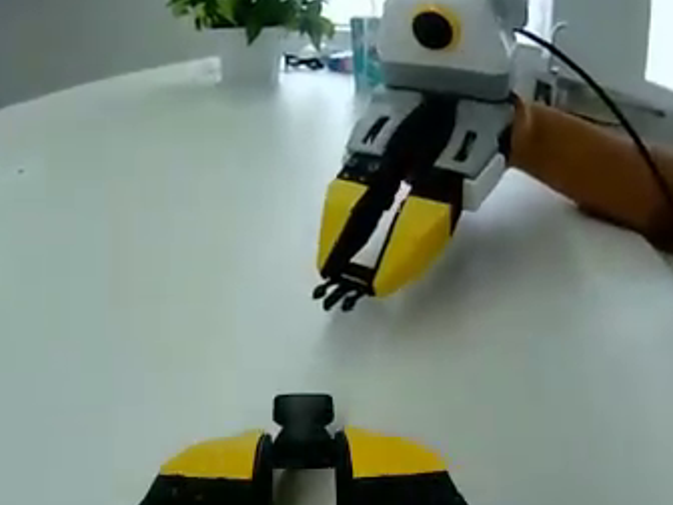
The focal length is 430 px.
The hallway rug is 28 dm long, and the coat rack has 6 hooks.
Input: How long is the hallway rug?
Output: 28 dm
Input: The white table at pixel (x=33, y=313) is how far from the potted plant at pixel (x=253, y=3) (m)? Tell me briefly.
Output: About 0.757 meters apart.
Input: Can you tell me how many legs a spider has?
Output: A spider has eight legs.
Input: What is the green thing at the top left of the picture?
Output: A leafy potted plant
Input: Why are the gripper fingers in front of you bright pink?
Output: They aren't pink; they're yellow and black.
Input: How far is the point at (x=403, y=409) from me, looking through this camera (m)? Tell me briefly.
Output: 0.149 meters from the camera.
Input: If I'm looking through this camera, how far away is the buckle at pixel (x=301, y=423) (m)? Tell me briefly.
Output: About 0.117 meters from the camera.
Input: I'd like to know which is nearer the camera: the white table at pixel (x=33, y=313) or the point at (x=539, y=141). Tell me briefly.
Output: Pretty sure it's the white table at pixel (x=33, y=313).
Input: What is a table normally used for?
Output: It gives a flat surface for putting things on or working at.
